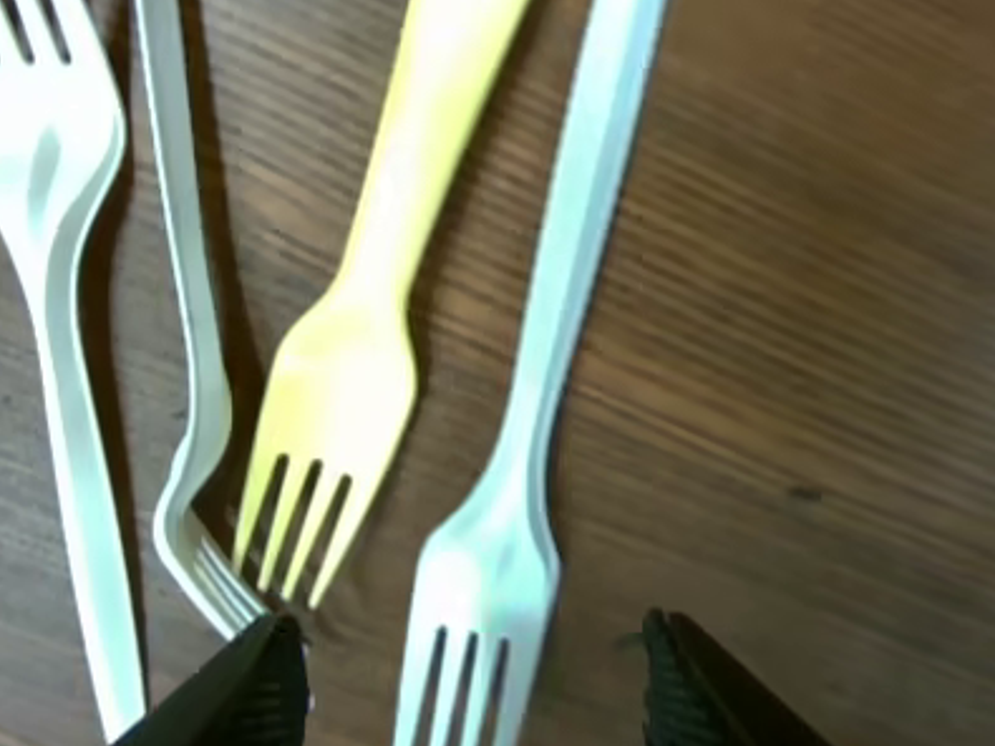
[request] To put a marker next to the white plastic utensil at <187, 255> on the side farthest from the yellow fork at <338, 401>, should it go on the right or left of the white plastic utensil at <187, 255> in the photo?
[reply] left
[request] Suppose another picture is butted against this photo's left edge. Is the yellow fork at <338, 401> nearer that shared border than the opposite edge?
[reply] yes
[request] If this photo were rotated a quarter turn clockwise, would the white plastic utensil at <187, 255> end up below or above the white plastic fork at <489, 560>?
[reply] above
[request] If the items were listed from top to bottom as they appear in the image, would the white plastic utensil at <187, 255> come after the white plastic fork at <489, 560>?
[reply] no
